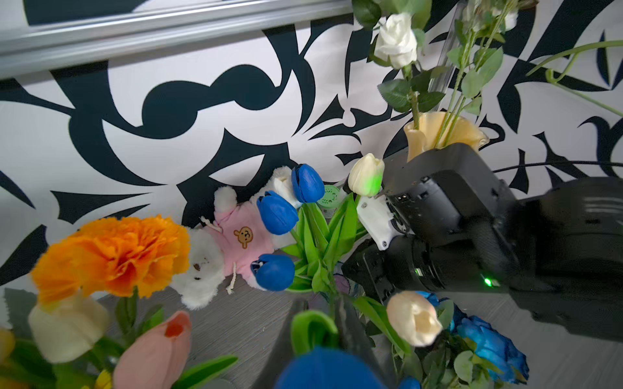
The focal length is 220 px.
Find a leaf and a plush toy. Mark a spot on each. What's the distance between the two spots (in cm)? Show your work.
Leaf: at (312, 325), depth ≈ 7.4 cm
Plush toy: at (229, 236), depth ≈ 43.1 cm
Difference across the image ≈ 17.8 cm
Depth difference = 43.1 − 7.4 = 35.7 cm
Distance = √(difference across the image² + depth difference²) = √(17.8² + 35.7²) = 39.9 cm
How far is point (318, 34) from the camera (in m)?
0.39
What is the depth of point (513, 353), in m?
0.32
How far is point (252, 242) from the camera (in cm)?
44.2
